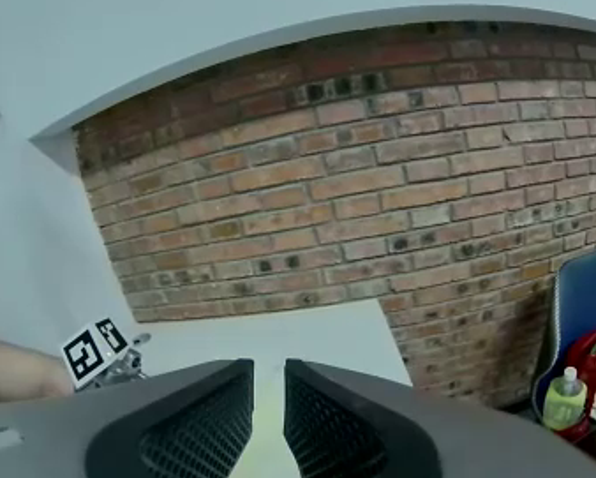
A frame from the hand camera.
distance the surface at 154,163 and the table at 298,341
A rough figure will do.
Answer:
about 0.60 m
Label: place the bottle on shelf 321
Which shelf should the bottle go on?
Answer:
Shelf 321
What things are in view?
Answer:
Brick wall, white table, black gripper fingers, black-and-white square markers, part of an arm, blue chair, bottle, red item
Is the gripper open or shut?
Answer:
The gripper is open, with a gap between its two black fingers.
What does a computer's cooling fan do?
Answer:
It moves air to carry heat away from the computer's parts.
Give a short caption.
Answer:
A gripper's view over a white table towards a brick wall, with a blue chair off to the right.
